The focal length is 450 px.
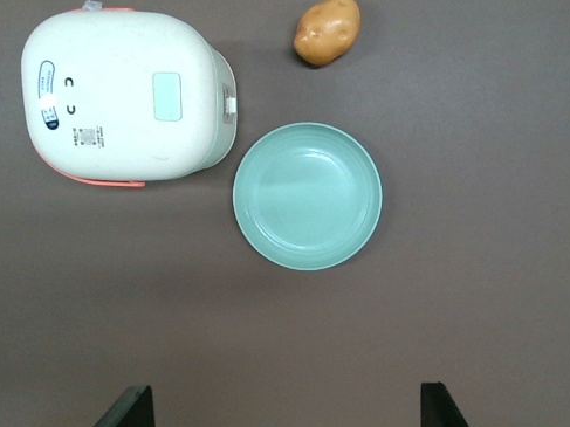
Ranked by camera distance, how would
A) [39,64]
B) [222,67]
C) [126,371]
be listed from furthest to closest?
[126,371], [222,67], [39,64]

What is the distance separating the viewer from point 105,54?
1.426ft

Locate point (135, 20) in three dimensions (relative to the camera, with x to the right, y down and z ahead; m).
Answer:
(-0.139, -0.180, 0.435)

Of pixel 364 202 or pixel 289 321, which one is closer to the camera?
pixel 364 202

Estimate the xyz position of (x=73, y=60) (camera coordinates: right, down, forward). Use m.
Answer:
(-0.197, -0.143, 0.439)

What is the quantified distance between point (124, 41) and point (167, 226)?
0.928 ft

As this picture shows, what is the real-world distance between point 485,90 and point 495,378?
41.4 centimetres

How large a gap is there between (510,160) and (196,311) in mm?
491

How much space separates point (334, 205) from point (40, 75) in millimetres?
364

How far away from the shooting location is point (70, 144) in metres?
0.454

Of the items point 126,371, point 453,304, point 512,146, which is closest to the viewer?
point 512,146

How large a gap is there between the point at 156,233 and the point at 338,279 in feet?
0.877

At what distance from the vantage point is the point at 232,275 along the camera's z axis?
2.143 feet

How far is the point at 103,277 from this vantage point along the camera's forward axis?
674 mm

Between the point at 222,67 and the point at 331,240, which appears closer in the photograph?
the point at 222,67

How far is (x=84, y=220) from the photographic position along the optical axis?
0.663m

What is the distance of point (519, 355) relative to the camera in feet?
2.057

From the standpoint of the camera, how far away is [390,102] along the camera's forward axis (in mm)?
592

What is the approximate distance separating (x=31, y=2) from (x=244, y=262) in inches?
17.51

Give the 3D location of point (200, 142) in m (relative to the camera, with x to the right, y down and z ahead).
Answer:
(-0.082, -0.070, 0.455)

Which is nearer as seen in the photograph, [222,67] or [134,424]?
[134,424]

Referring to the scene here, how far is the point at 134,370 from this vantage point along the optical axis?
2.273ft

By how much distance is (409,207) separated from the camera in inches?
24.06
